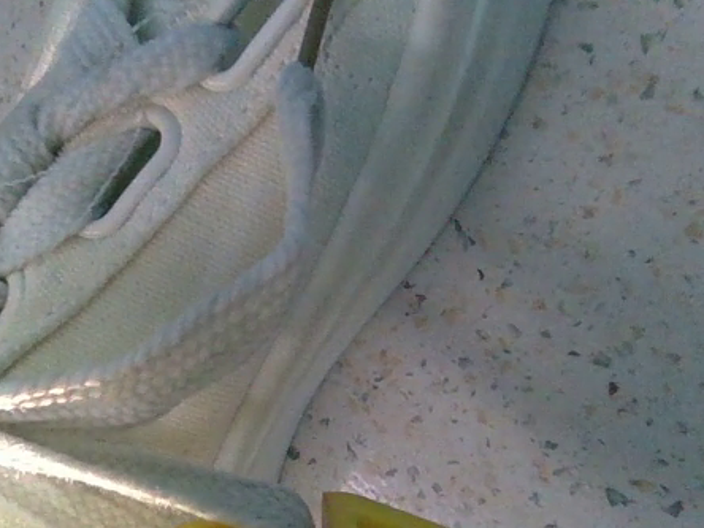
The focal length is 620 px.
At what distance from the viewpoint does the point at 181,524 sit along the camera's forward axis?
0.082 m

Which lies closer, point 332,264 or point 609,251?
point 332,264

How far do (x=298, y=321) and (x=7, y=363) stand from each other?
46mm

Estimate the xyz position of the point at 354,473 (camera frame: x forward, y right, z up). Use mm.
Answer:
(144, 0, -49)

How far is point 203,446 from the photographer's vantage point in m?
0.105

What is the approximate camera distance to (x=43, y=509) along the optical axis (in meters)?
0.084

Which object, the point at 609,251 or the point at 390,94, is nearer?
the point at 390,94

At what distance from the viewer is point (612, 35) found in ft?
0.412

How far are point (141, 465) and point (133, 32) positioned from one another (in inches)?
2.75

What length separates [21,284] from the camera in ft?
0.300

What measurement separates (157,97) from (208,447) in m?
0.059

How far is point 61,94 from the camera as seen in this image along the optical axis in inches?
3.77

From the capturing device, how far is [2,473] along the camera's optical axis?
83mm

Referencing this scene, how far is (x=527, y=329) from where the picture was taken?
0.130 metres

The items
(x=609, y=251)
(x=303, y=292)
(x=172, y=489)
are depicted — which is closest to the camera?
(x=172, y=489)

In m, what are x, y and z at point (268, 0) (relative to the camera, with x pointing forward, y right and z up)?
(0.096, -0.013, 0.040)

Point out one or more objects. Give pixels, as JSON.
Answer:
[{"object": "flat strand", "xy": [108, 382]}]

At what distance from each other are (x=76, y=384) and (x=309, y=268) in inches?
1.57
